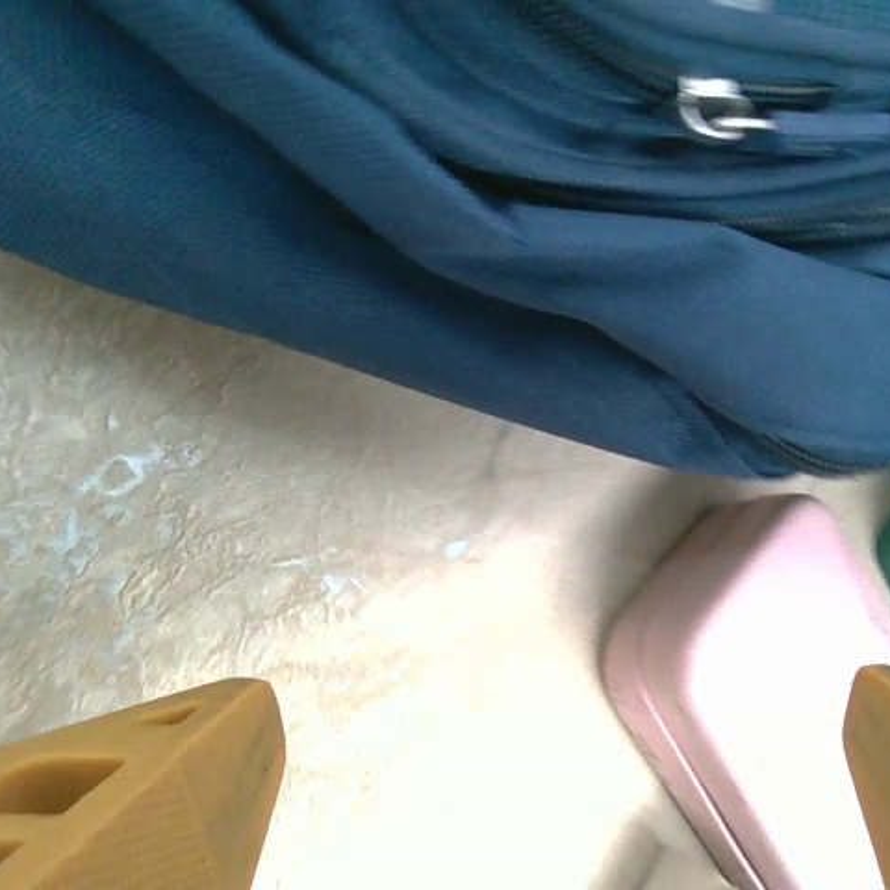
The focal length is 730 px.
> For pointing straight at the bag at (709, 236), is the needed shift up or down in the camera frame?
up
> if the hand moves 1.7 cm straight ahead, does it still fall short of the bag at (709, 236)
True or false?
true
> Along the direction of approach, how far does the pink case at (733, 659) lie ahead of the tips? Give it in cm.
5.1
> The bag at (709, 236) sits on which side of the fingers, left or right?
right
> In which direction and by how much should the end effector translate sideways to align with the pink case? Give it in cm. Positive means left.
-3.8
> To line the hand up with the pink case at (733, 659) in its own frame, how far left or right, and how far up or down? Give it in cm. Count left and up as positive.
[-3.8, -3.9]
